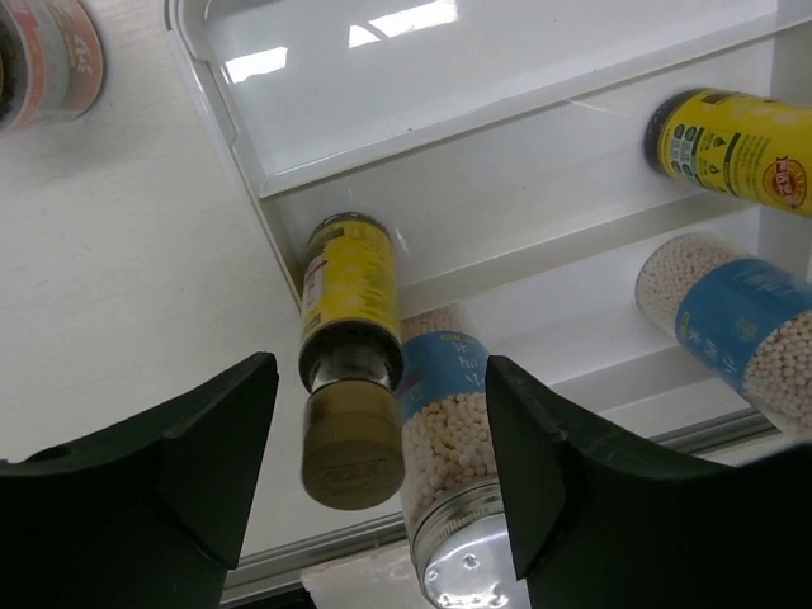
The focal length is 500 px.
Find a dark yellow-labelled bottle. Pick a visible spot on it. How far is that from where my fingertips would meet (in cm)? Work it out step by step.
Where the fingertips would meet: at (378, 365), depth ≈ 14.9 cm
Dark yellow-labelled bottle: at (737, 145), depth ≈ 20.0 cm
Ahead = object depth − fingertip depth = 20.0 − 14.9 = 5.1 cm
Right of the fingertips ≈ 14.4 cm
Down from the fingertips ≈ -8.3 cm
Total distance = √(ahead² + right² + down²) = √(5.1² + 14.4² + (-8.3)²) = 17.4 cm
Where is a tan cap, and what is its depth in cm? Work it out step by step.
Location: (353, 457)
Opposite edges: (352, 381), (352, 509)
Size in pixels = 509 − 381 = 128 px
Physical size ≈ 3.4 cm
Distance = focal length × physical size ÷ size in pixels = 500 × 3.4 ÷ 128 = 13.3 cm
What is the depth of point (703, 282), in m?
0.25
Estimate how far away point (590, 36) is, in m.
0.23
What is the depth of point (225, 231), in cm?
26.1
